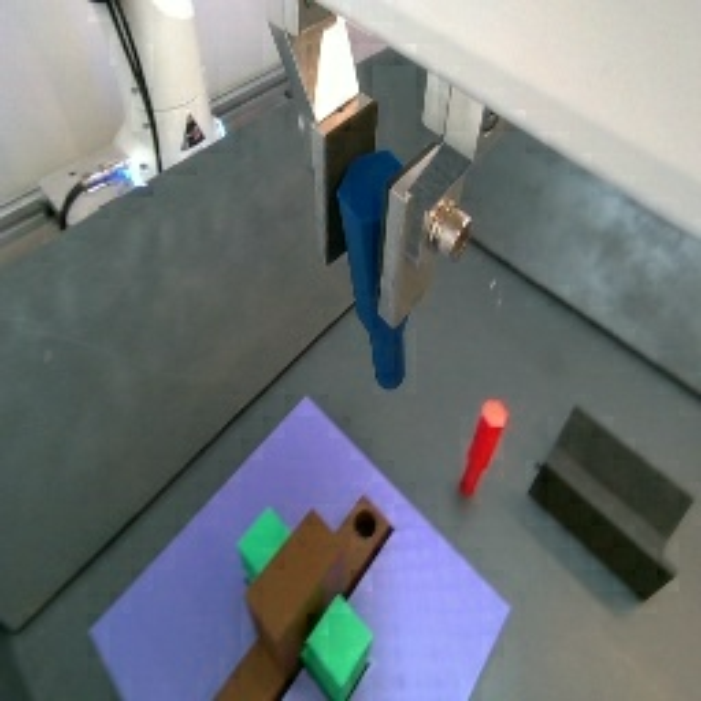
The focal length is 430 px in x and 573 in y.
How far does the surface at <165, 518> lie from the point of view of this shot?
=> 42.5 cm.
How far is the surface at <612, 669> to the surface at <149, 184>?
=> 54.5 cm.
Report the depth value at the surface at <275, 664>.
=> 30.1 cm.
